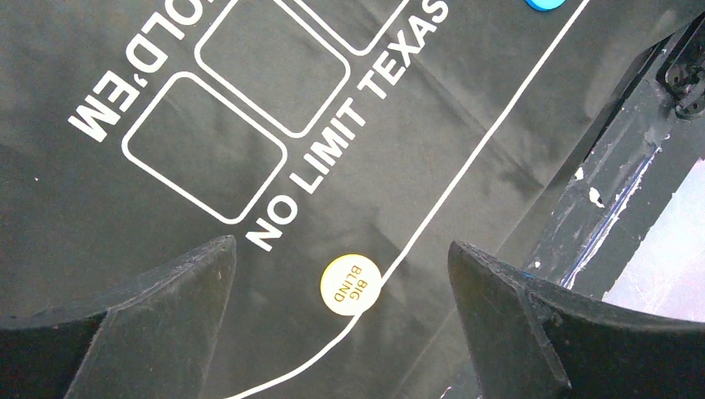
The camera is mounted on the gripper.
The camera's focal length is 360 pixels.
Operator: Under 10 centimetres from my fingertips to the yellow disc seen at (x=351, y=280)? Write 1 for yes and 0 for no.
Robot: 0
